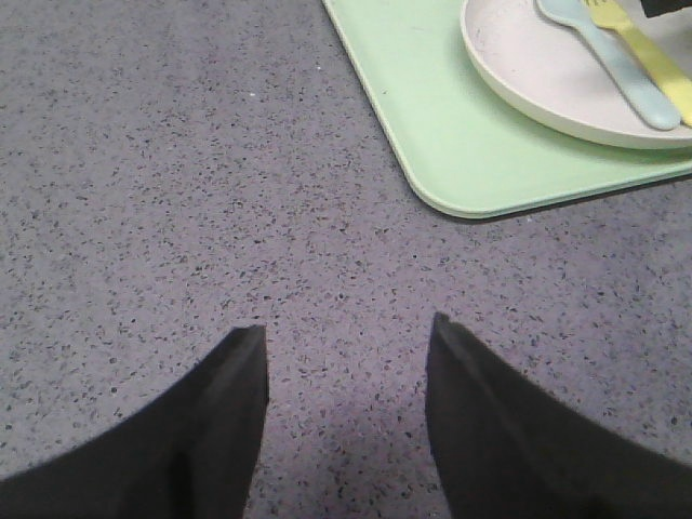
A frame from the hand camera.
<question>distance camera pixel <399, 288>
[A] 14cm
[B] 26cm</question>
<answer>B</answer>
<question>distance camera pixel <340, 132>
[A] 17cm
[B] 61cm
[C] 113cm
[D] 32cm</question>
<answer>D</answer>
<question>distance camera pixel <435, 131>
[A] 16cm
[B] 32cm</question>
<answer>B</answer>
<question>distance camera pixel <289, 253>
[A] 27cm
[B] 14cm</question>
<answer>A</answer>
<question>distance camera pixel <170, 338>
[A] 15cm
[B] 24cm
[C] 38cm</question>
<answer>B</answer>
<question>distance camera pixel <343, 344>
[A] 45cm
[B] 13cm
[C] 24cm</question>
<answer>C</answer>
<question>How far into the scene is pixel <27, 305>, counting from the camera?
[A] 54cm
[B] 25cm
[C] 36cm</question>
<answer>B</answer>
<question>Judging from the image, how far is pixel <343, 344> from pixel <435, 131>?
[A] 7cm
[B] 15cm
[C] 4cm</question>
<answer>B</answer>
